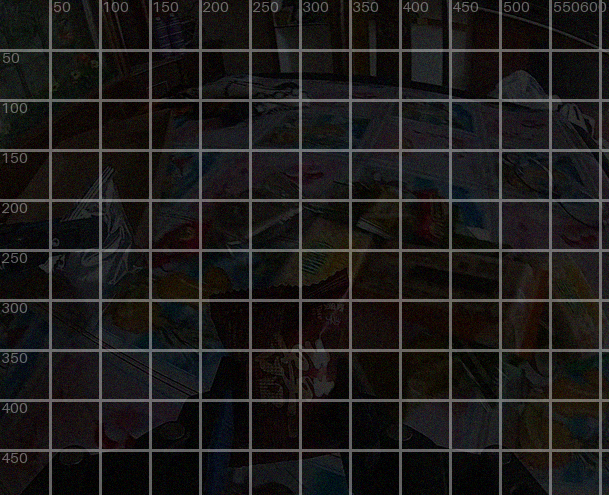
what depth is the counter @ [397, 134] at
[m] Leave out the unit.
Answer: 0.422
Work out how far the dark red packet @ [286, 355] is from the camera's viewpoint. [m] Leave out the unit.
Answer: 0.100
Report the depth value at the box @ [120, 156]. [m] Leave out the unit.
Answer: 0.422
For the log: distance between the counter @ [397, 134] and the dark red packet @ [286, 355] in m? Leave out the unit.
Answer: 0.393
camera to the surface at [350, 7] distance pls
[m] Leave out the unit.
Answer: 1.215
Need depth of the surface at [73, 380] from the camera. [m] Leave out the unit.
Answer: 0.190
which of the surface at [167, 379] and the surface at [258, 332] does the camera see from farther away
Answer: surface at [167, 379]
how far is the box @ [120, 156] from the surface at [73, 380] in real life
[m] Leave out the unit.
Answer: 0.338
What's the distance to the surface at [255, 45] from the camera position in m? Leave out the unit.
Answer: 1.536
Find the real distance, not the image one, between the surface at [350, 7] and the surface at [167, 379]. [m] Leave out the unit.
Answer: 1.562
